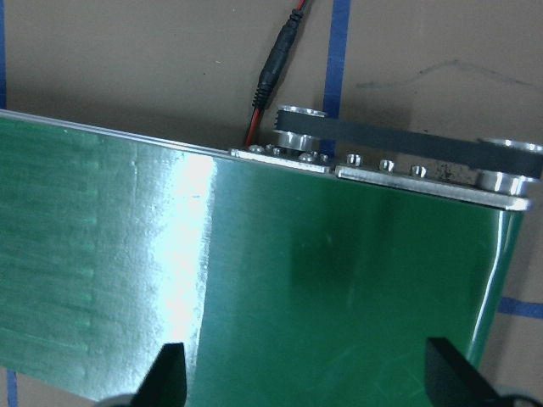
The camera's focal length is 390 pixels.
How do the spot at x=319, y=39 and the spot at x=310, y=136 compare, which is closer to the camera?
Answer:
the spot at x=310, y=136
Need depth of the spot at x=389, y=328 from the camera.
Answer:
0.177 m
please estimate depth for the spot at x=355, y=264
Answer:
0.176 m
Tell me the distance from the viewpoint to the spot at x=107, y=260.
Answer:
0.208 m
